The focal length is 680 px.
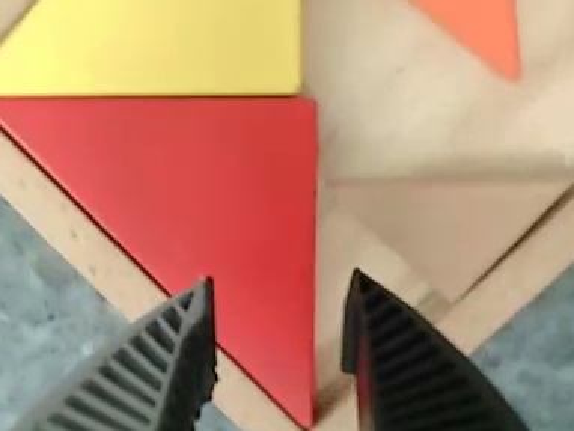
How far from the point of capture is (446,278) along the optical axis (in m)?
0.13

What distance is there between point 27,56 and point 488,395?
0.10 m

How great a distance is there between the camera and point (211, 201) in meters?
0.13

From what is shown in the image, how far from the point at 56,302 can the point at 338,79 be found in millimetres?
76

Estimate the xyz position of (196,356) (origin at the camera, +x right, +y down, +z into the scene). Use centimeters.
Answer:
(-1.4, 2.2, 10.8)

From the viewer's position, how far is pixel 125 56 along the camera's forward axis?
12.6cm

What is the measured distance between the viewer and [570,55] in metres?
0.13

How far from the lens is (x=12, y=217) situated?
14.4 centimetres

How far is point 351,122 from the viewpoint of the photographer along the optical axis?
0.13 metres

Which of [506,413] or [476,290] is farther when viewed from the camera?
[476,290]

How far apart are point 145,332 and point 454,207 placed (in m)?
0.06

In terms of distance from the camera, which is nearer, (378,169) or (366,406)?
(366,406)

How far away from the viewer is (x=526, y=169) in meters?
0.13

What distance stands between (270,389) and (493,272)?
0.05 metres

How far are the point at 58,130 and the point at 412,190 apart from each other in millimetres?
68

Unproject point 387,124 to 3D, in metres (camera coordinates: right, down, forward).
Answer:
(0.019, -0.017, 0.130)

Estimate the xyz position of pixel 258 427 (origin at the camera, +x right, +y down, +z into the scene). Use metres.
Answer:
(-0.006, 0.045, 0.145)

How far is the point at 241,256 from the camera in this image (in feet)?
0.44

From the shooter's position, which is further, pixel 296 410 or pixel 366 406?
pixel 296 410

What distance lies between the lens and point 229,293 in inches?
5.43
